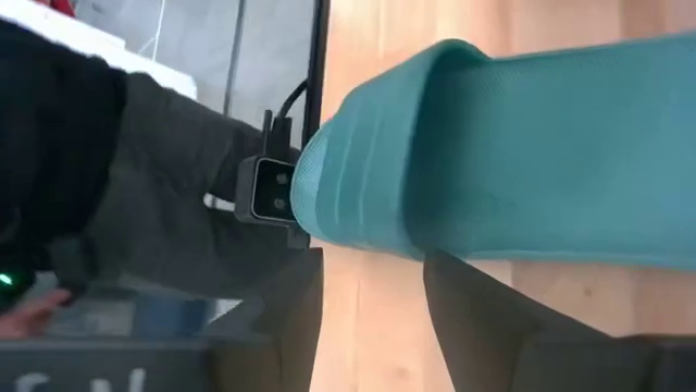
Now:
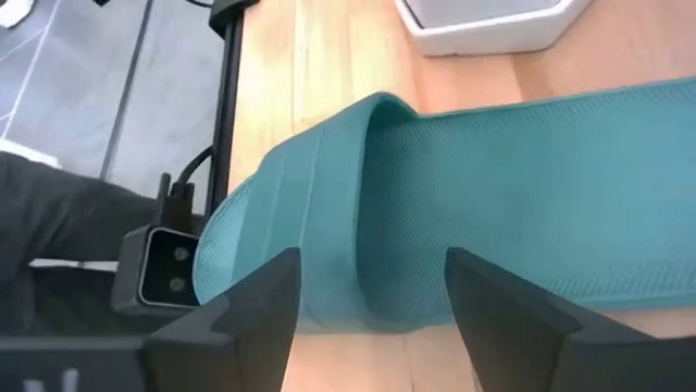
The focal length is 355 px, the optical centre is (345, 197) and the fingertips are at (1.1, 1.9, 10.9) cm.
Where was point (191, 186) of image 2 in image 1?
[289, 120]
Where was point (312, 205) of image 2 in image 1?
[374, 151]
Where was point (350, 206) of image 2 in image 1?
[402, 157]
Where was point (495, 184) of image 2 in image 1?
[554, 135]
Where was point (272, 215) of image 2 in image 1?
[346, 155]
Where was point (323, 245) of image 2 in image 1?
[379, 188]
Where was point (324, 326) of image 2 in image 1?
[382, 249]
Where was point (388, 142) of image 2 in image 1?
[457, 86]
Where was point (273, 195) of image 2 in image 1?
[347, 139]
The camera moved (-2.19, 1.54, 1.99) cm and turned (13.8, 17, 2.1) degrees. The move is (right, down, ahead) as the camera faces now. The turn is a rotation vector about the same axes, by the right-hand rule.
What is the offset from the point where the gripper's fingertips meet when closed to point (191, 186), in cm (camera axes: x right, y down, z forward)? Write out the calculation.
Same point in image 1: (289, 120)
Lens distortion: small
Without the rotation = (289, 120) rotated by (-13.8, -17, -2.1) degrees = (173, 208)
Shift in y = 208 - 186 = 22 px
Pixels from centre = 208 - 197 = 11 px
Depth = (focal length × move down - pixels from centre × move ahead) / shift = (355 × 1.54 - 11 × 1.99) / 22 = (546.7 - 21.89) / 22 = 524.81 / 22 = 23.9 cm
Right of the camera = (x - centre x) × depth / focal length = (191 - 345) × 23.9 / 355 = -10.4 cm
Down from the camera = (y - centre y) × depth / focal length = (186 - 197) × 23.9 / 355 = -0.7 cm
Offset = (right, down, depth) - fingertips = (-10.4, -0.7, 23.9) - (1.1, 1.9, 10.9) = (-11.5, -2.6, 13.0) cm
Would closing now pinch that exact spot? no
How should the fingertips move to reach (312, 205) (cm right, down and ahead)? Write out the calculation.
Same point in image 1: (374, 151)
Lens distortion: small
Without the rotation = (374, 151) rotated by (-13.8, -17, -2.1) degrees = (267, 238)
Shift in x = 267 - 312 = -45 px
Pixels from centre = 267 - 345 = -78 px
Depth = (focal length × move right - pixels from centre × move ahead) / shift = (355 × (-2.19) - (-78) × 1.99) / (-45) = (-777.45 - (-155.22)) / (-45) = -622.23 / (-45) = 13.8 cm
Right of the camera = (x - centre x) × depth / focal length = (312 - 345) × 13.8 / 355 = -1.3 cm
Down from the camera = (y - centre y) × depth / focal length = (205 - 197) × 13.8 / 355 = 0.3 cm
Offset = (right, down, depth) - fingertips = (-1.3, 0.3, 13.8) - (1.1, 1.9, 10.9) = (-2.4, -1.6, 2.9) cm
Would closing now pinch that exact spot? no
